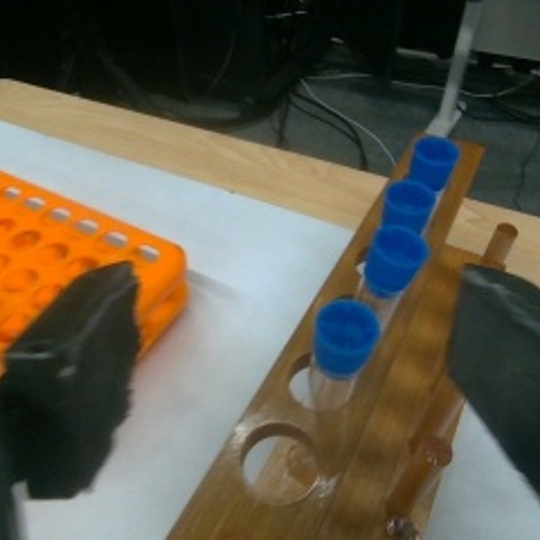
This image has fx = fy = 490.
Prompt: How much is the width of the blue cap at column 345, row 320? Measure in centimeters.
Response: 1.6 cm

